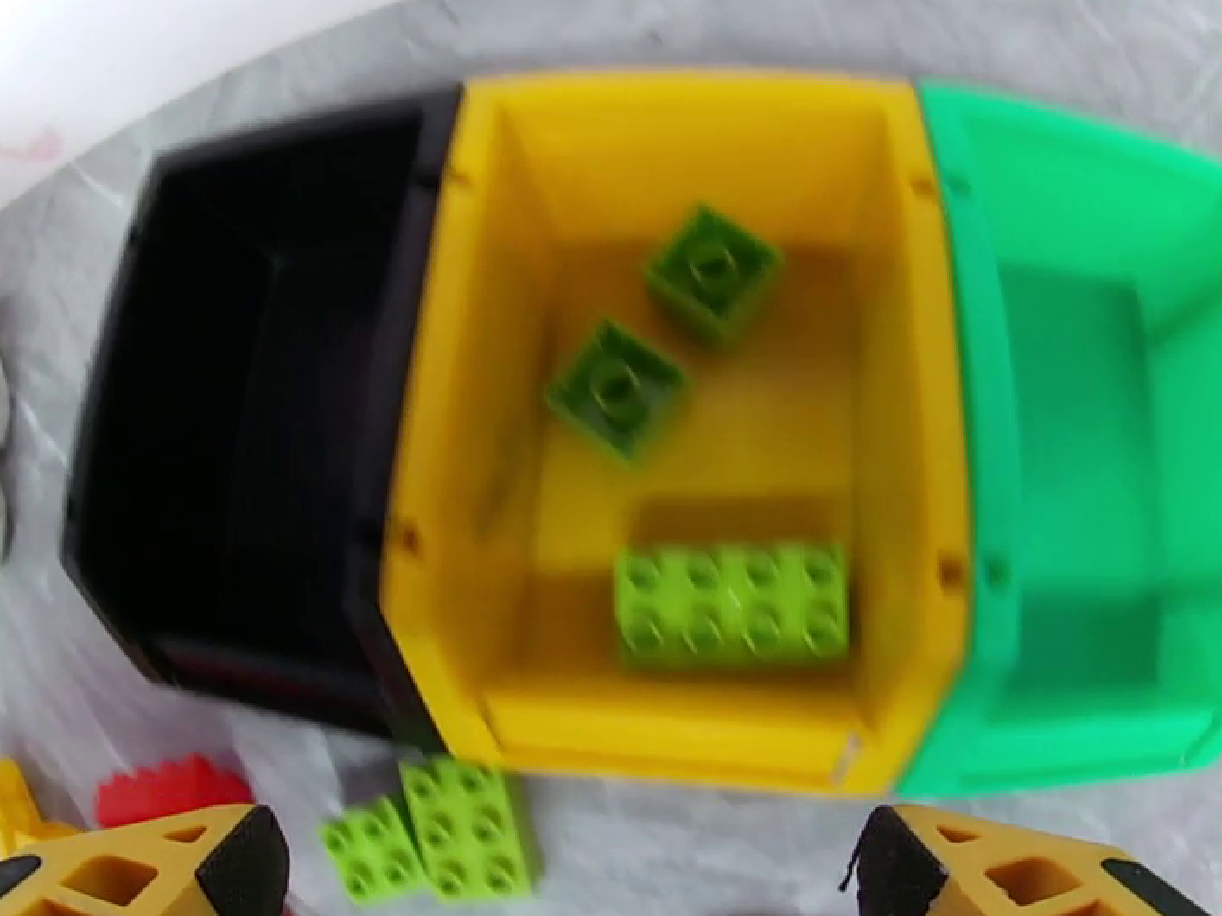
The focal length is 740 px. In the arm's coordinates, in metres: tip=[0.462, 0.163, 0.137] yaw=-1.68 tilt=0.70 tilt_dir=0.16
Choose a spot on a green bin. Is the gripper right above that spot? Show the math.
Green bin: pixel (1100, 398)
Where the gripper would land: (653, 752)
Error right in the image ≈ 0.156 m
Error up in the image ≈ 0.099 m
Image right, in the arm's axes = (cos(yaw), sin(yaw)) = (cos(-1.68), sin(-1.68)) = (-0.109, -0.994)
Image up, in the arm's axes = (-sin(yaw), cos(yaw)) = (0.994, -0.109)
Move = error right * image right + error up * image up = 0.156 * (-0.109, -0.994) + 0.099 * (0.994, -0.109) = (0.081, -0.166) m
Goal = tip + move = (0.462, 0.163) + (0.081, -0.166) = (0.543, -0.003) m
Length of the move = sqrt(0.081^2 + (-0.166)^2) = 0.185 m
Lined up (within 0.02 m)? 0.185 >= 0.02, so no
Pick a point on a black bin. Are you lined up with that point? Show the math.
Black bin: pixel (253, 398)
Where the gripper would land: (653, 752)
Error right in the image ≈ -0.152 m
Error up in the image ≈ 0.117 m
Image right, in the arm's axes = (cos(yaw), sin(yaw)) = (cos(-1.68), sin(-1.68)) = (-0.109, -0.994)
Image up, in the arm's axes = (-sin(yaw), cos(yaw)) = (0.994, -0.109)
Move = error right * image right + error up * image up = -0.152 * (-0.109, -0.994) + 0.117 * (0.994, -0.109) = (0.133, 0.138) m
Goal = tip + move = (0.462, 0.163) + (0.133, 0.138) = (0.595, 0.301) m
Length of the move = sqrt(0.133^2 + 0.138^2) = 0.192 m
Lined up (within 0.02 m)? 0.192 >= 0.02, so no
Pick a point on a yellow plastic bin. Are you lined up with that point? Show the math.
Yellow plastic bin: pixel (668, 113)
Where the gripper would land: (653, 752)
Error right in the image ≈ 0.014 m
Error up in the image ≈ 0.166 m
Image right, in the arm's axes = (cos(yaw), sin(yaw)) = (cos(-1.68), sin(-1.68)) = (-0.109, -0.994)
Image up, in the arm's axes = (-sin(yaw), cos(yaw)) = (0.994, -0.109)
Move = error right * image right + error up * image up = 0.014 * (-0.109, -0.994) + 0.166 * (0.994, -0.109) = (0.163, -0.032) m
Goal = tip + move = (0.462, 0.163) + (0.163, -0.032) = (0.625, 0.131) m
Length of the move = sqrt(0.163^2 + (-0.032)^2) = 0.166 m
Lined up (within 0.02 m)? 0.166 >= 0.02, so no
